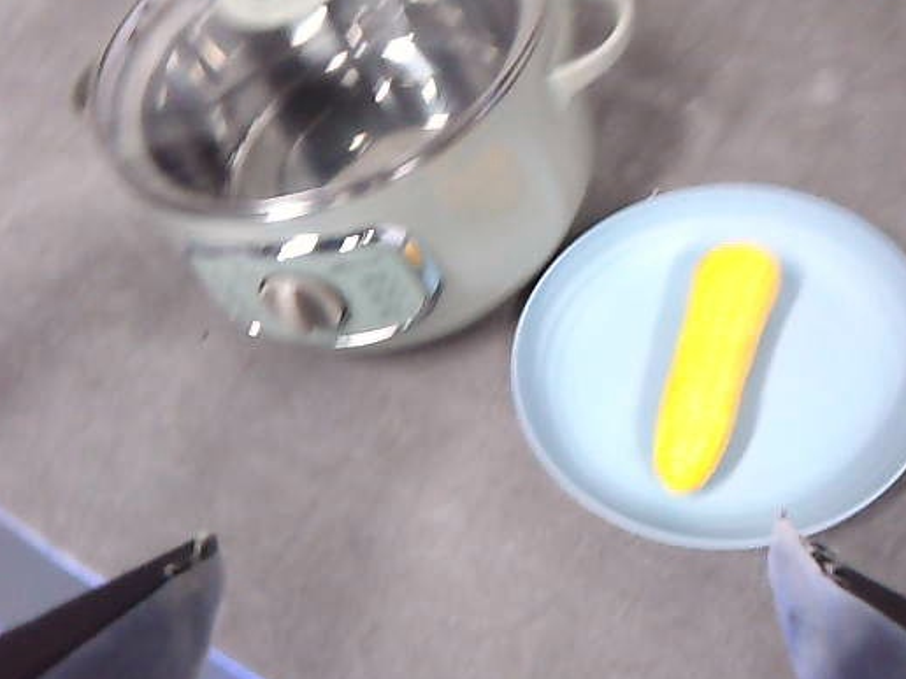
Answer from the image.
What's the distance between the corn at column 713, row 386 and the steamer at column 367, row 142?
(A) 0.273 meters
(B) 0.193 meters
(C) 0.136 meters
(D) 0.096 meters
(A)
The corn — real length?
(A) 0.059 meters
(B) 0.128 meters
(B)
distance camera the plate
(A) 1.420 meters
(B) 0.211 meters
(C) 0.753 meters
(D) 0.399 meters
(D)
